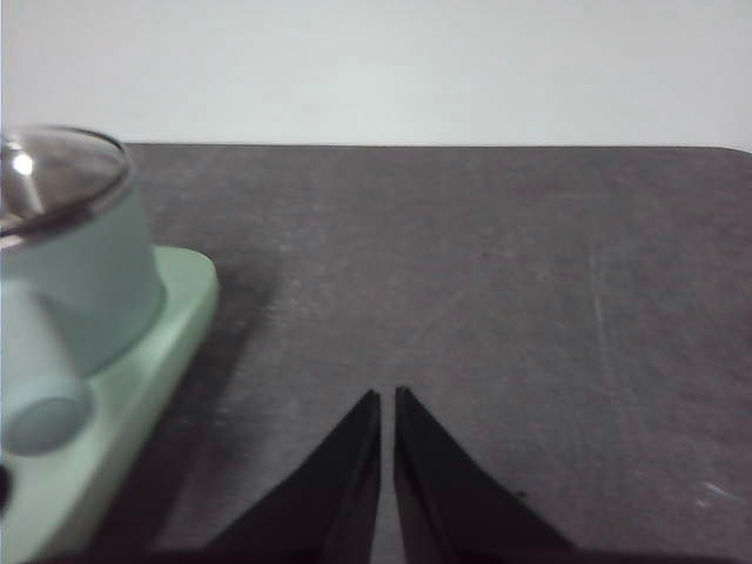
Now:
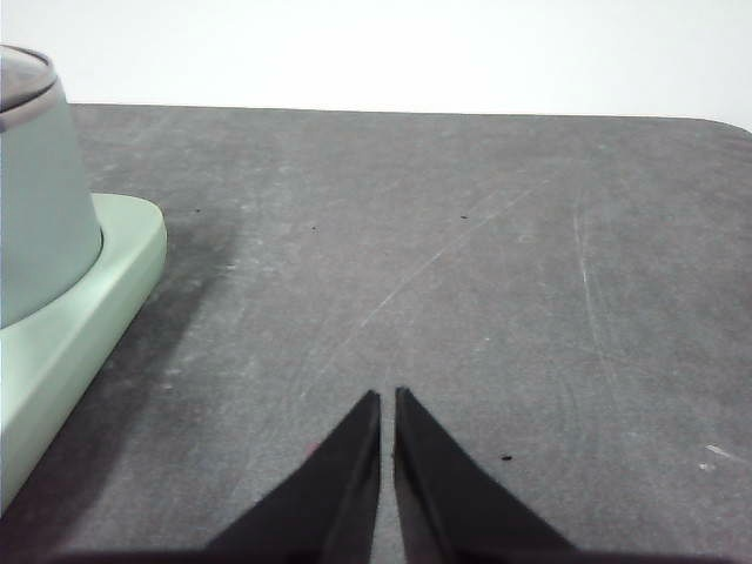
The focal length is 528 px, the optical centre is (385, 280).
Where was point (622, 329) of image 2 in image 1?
[632, 369]
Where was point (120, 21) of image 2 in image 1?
[165, 68]
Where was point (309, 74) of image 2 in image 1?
[339, 113]
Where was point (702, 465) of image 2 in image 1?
[700, 503]
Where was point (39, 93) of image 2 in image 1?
[118, 178]
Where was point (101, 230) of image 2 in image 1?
[162, 285]
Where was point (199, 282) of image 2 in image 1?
[244, 323]
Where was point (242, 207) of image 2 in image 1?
[280, 247]
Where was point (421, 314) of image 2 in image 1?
[444, 354]
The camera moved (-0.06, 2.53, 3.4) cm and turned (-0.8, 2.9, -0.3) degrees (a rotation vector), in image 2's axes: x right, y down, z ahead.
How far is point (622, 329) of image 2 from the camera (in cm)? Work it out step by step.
Match in image 1: (632, 369)
Lens distortion: small
Corrected for the turn = (632, 369) rotated by (0.8, -2.9, 0.3) degrees = (599, 361)
Shift in y = 361 − 329 = 32 px
Pixels from centre = 361 − 280 = 81 px
Depth = (focal length × move down − pixels from centre × move ahead) ÷ shift = (528 × 2.53 − 81 × 3.4) ÷ 32 = (1335.84 − 275.4) ÷ 32 = 1060.44 ÷ 32 = 33.1 cm
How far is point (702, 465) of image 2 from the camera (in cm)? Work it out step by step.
Match in image 1: (700, 503)
Lens distortion: small
Corrected for the turn = (700, 503) rotated by (0.8, -2.9, 0.3) degrees = (662, 490)
Shift in x = 662 − 702 = -40 px
Pixels from centre = 662 − 385 = 277 px
Depth = (focal length × move right − pixels from centre × move ahead) ÷ shift = (528 × (-0.06) − 277 × 3.4) ÷ (-40) = (-31.68 − 941.8) ÷ (-40) = -973.48 ÷ (-40) = 24.3 cm
